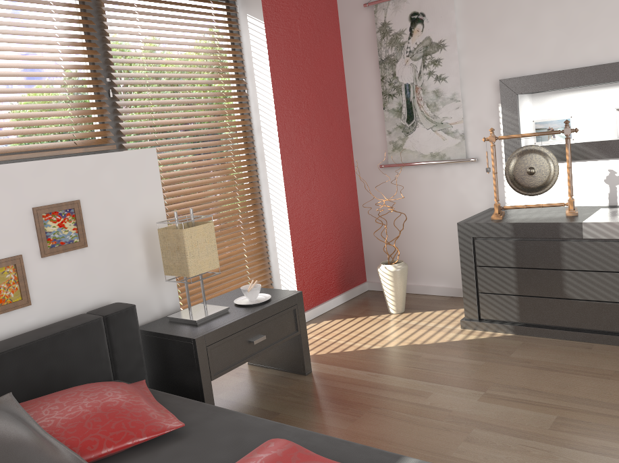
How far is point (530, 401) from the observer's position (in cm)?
245

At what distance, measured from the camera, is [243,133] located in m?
3.66

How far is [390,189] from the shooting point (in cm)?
415

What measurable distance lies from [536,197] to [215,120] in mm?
1952

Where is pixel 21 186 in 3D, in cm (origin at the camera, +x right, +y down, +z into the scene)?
(-110, -17, 230)

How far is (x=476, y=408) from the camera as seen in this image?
8.02 ft

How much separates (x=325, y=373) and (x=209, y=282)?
2.90 feet

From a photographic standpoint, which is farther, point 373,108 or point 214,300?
point 373,108

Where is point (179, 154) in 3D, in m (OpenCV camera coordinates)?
(-0.71, -0.42, 3.25)

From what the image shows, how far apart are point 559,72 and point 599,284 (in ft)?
4.01

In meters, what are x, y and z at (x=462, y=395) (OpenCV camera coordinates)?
(0.66, 0.71, 2.57)

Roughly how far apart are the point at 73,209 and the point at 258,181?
150 cm

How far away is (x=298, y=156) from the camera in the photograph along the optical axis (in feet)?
12.4

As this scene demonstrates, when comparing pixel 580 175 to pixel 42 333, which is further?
pixel 580 175

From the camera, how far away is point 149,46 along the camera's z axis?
3.12m

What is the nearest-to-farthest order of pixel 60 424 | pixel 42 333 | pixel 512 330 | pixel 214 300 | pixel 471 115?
pixel 60 424
pixel 42 333
pixel 214 300
pixel 512 330
pixel 471 115

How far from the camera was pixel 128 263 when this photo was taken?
2.69 metres

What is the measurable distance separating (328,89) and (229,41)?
797 mm

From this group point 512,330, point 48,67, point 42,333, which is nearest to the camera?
point 42,333

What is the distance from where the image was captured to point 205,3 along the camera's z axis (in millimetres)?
3480

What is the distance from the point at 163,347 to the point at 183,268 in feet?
1.13

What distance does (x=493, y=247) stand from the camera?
3192 mm

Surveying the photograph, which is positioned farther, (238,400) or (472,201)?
(472,201)
